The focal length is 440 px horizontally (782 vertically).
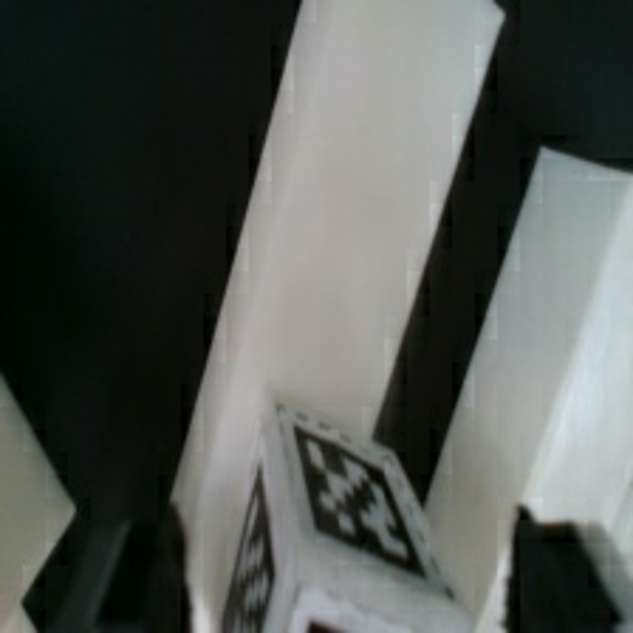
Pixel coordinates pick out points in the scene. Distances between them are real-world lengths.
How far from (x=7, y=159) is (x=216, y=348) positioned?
1.98 inches

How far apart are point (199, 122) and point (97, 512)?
0.06 metres

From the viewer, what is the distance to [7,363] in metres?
0.10

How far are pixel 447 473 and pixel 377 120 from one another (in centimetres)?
7.2

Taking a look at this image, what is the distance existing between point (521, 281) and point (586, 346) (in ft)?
0.07

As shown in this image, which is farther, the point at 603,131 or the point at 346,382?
the point at 603,131

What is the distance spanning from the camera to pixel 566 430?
10.7 cm

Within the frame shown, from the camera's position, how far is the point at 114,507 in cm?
11.5

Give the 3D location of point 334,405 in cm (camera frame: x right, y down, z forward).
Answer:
(0.3, 1.1, 9.1)

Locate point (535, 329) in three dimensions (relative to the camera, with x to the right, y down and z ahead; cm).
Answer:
(5.5, 0.3, 11.5)

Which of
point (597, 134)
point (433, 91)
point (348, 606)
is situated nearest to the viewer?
point (348, 606)

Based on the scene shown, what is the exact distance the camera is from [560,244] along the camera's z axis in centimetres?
11.4

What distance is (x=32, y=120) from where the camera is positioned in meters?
0.10

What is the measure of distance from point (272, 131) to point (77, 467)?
0.07 metres

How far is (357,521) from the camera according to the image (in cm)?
7.2

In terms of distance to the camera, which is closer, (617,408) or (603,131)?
(617,408)

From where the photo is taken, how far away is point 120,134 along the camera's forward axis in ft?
0.33

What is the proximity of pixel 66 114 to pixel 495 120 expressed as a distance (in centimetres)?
10.8

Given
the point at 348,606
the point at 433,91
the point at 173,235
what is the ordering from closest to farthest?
1. the point at 348,606
2. the point at 433,91
3. the point at 173,235

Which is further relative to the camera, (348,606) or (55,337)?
(55,337)

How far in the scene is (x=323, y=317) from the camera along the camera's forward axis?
8.8 cm

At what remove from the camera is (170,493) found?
0.12 m

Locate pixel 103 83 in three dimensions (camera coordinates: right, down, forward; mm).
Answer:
(-48, -29, 100)
